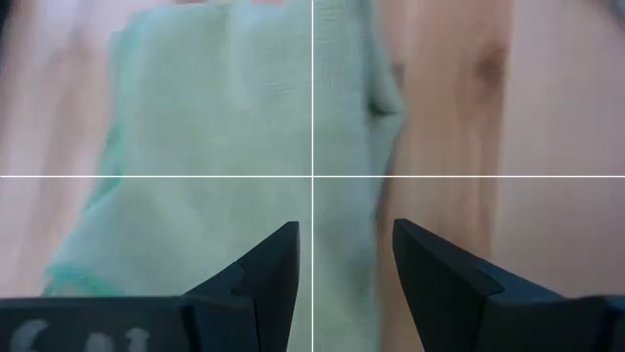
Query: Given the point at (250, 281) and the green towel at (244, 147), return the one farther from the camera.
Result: The green towel at (244, 147)
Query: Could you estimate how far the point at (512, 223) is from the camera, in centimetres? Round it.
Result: 13 centimeters
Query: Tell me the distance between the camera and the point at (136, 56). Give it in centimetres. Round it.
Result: 18 centimeters
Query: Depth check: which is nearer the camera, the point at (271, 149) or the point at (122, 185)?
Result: The point at (271, 149)
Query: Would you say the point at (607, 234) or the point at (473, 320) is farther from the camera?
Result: The point at (607, 234)
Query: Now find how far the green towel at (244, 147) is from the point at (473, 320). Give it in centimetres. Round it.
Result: 13 centimeters
